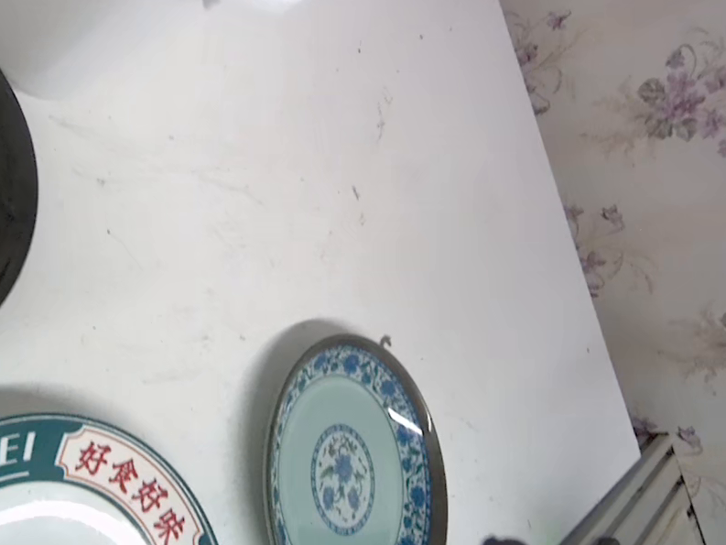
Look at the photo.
what is distance of pixel (x=264, y=339) to the camera
=> 341 millimetres.
So how far is pixel (x=264, y=339) from pixel (x=683, y=146)?
=> 574 millimetres.
Is pixel (x=79, y=172) farther from the camera than pixel (x=668, y=469)? Write 1 for yes and 0 for no.
=> 0
Taking 1800 millimetres as the threshold, is pixel (x=683, y=146) beyond it from the camera? Write 1 for yes and 0 for no.
=> 0
